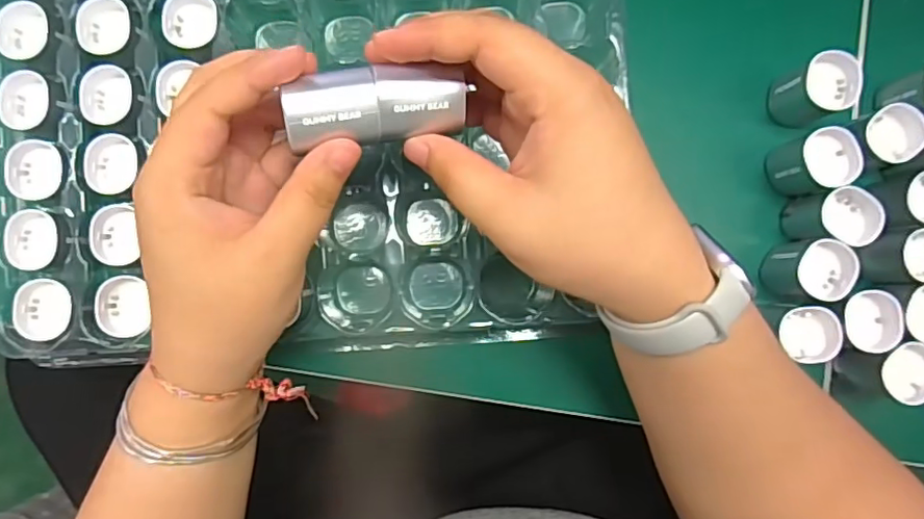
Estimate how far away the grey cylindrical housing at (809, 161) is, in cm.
31.4
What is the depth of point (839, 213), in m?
0.297
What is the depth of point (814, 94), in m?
0.302
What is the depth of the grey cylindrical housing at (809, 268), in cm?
31.0
